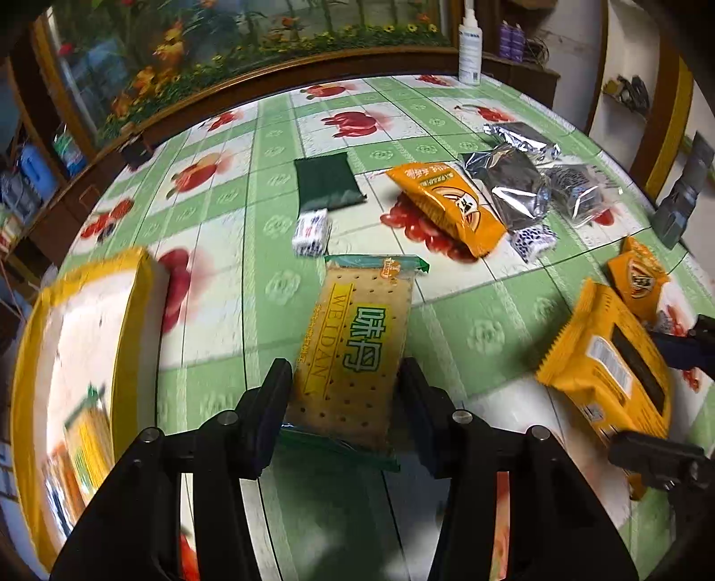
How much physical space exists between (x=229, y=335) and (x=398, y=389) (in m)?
0.10

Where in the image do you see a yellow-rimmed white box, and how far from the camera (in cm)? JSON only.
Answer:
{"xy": [134, 322], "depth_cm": 13.2}

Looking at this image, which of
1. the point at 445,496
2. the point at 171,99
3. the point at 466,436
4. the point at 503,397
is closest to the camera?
the point at 466,436

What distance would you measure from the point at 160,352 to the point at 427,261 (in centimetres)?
18.8

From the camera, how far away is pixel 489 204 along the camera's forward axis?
18.9cm

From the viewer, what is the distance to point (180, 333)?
16.1cm

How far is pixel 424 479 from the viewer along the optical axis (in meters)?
0.10

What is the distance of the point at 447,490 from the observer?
0.10 metres

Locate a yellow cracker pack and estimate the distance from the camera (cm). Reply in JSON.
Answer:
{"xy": [358, 340], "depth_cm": 11.5}

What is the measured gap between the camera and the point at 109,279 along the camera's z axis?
0.18 metres

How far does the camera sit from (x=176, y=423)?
0.418 ft

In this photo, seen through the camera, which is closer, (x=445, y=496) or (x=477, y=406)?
(x=445, y=496)

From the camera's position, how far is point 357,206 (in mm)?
201

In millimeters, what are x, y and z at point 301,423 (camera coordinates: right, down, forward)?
(-18, 55, 106)

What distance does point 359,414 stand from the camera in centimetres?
10.1

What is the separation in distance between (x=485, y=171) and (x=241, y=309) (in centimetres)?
21.1

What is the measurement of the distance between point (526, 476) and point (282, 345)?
131 millimetres

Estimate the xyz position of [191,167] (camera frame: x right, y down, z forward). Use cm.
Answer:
(-20.4, -16.9, 30.2)

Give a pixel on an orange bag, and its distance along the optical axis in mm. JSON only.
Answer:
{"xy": [447, 201], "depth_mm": 151}

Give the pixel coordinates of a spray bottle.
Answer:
(469, 54)

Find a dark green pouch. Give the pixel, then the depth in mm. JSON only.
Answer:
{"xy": [326, 179], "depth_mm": 217}

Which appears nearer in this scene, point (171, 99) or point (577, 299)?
point (577, 299)
